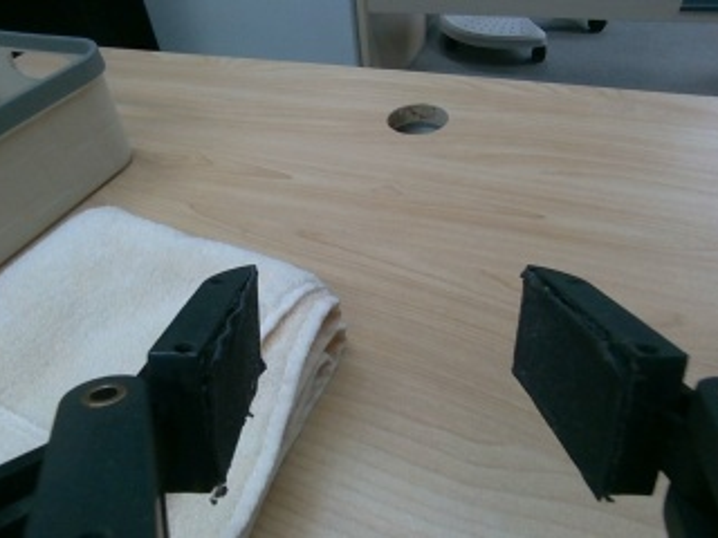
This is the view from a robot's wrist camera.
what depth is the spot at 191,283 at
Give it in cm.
Looks like 21.3 centimetres.
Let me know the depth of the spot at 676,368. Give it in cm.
About 6.8 centimetres from the camera.
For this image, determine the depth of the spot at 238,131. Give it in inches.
Somewhere near 16.2 inches.
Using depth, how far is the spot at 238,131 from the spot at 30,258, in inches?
9.0 inches
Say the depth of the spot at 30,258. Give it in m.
Roughly 0.222 metres.
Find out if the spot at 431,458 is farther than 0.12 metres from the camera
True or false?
True.
